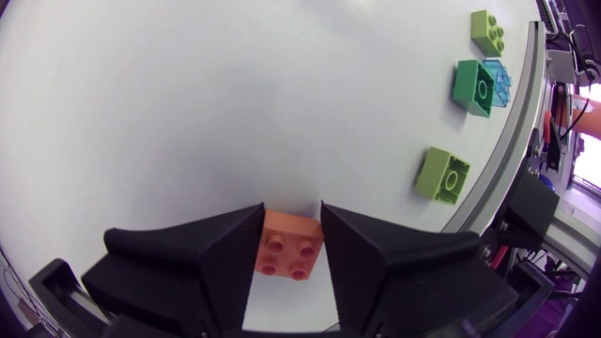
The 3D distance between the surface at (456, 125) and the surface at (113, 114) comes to 22.9 cm.
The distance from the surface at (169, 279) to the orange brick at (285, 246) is 6.9 cm.
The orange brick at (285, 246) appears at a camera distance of 9.6 cm.
